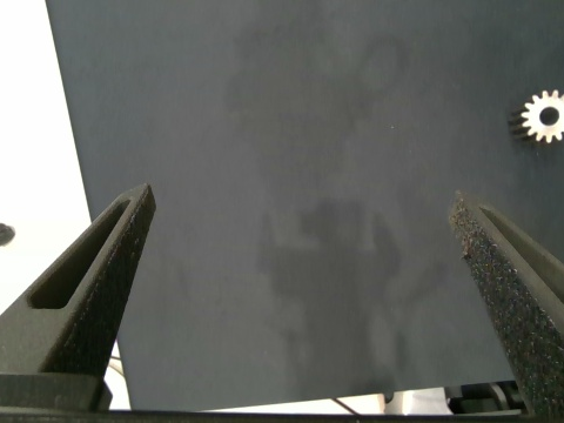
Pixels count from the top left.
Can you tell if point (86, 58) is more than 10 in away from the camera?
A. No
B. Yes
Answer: B
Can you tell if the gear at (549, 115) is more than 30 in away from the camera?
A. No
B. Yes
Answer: A
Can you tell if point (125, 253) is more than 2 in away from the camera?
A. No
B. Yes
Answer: B
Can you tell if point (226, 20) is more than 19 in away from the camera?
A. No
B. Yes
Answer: A
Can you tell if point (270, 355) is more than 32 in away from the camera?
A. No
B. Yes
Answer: A
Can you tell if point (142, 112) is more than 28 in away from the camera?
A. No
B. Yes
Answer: A
